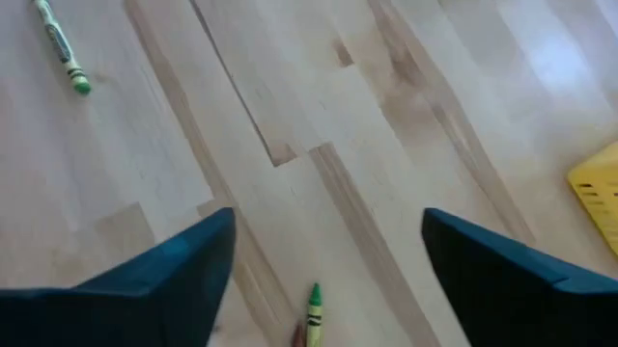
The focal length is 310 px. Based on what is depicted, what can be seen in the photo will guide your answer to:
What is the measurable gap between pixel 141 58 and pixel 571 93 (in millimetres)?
325

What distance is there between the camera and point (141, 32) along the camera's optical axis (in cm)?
21.8

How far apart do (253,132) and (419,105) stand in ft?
0.402

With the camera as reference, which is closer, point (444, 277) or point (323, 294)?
point (444, 277)

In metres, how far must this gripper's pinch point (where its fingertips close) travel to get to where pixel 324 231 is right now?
0.102

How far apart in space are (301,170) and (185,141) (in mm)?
79

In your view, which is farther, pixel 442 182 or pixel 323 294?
pixel 442 182

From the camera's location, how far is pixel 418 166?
0.734 ft

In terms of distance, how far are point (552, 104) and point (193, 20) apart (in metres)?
0.279

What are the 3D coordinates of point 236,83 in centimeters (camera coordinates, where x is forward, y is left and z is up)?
(21.9, 5.0, 6.2)

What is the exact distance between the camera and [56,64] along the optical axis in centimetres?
20.8

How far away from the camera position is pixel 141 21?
0.219 meters

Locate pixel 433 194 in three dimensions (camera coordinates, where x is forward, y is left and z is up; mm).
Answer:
(221, -89, -15)

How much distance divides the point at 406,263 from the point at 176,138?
0.574ft

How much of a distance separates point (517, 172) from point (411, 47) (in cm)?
12.2

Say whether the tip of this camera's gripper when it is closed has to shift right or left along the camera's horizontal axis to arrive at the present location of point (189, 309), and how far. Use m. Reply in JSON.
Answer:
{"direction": "left", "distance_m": 0.038}

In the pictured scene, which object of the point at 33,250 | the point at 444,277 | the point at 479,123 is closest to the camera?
the point at 444,277

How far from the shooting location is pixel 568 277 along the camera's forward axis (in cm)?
6.3

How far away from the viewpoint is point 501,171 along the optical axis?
0.230 metres

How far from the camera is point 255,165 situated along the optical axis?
21.1 cm

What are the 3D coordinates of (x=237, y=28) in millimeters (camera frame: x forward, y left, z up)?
(226, 51, 104)

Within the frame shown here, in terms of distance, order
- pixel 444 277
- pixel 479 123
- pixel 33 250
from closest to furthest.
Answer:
pixel 444 277 → pixel 33 250 → pixel 479 123

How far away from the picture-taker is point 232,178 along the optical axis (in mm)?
208

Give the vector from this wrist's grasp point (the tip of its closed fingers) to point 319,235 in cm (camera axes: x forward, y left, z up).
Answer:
(9.9, 0.3, -2.3)

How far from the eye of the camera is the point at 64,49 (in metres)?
0.203

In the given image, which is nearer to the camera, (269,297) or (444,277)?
(444,277)

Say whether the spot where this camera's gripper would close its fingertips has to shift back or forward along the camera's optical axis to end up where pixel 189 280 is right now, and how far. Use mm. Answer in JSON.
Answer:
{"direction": "back", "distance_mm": 38}
